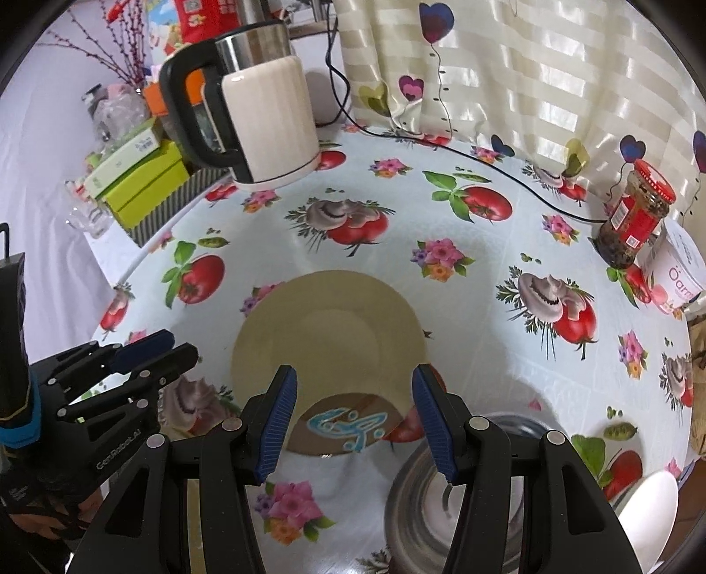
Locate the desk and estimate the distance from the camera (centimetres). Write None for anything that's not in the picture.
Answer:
(282, 247), 28.1 centimetres
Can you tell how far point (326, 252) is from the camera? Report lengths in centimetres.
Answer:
26.9 centimetres.
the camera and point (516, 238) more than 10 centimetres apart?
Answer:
Yes.
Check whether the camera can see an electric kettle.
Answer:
Yes.
